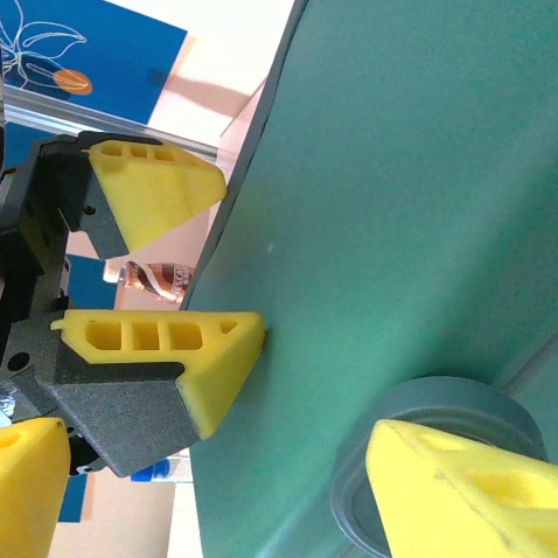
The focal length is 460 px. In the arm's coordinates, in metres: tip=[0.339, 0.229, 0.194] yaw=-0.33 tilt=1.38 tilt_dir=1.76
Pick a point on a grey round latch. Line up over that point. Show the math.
Grey round latch: at (460, 406)
Spot straight below the gripper: (342, 452)
Gap right in the picture ≈ 0.028 m
Gap up in the picture ≈ 0.003 m
Picture right, in the arm's axes = (cos(yaw), sin(yaw)) = (cos(-0.33), sin(-0.33)) = (0.946, -0.324)
Picture up, in the arm's axes = (-sin(yaw), cos(yaw)) = (0.324, 0.946)
Move = gap right × picture right + gap up × picture up = 0.028 × (0.946, -0.324) + 0.003 × (0.324, 0.946) = (0.027, -0.006) m
Goal = tip + move = (0.339, 0.229) + (0.027, -0.006) = (0.366, 0.223) m
Distance to move = √(0.027² + (-0.006)²) = 0.028 m
Already lined up (within 0.02 m)? 0.028 ≥ 0.02, so no
